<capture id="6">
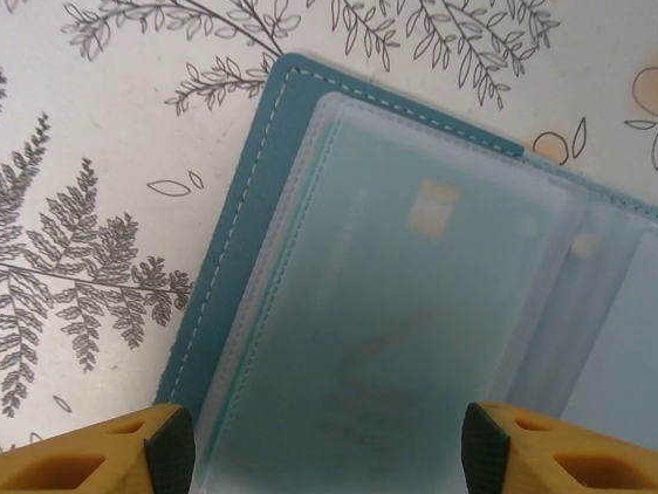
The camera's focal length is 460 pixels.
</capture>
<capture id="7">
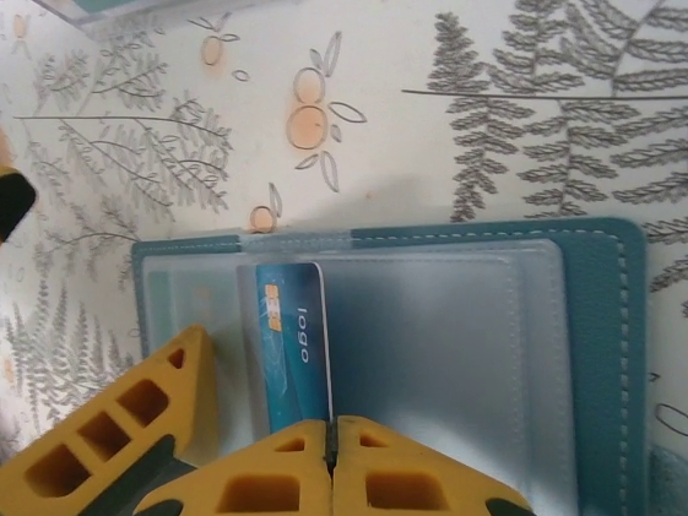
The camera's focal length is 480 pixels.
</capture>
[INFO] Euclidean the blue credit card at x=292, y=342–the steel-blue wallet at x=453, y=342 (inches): 1.6
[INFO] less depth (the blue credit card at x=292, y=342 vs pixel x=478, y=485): pixel x=478, y=485
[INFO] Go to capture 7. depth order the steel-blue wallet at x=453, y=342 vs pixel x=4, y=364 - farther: pixel x=4, y=364
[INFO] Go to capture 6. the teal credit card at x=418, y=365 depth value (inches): 4.1
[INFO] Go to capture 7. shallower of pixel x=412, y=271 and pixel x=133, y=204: pixel x=412, y=271
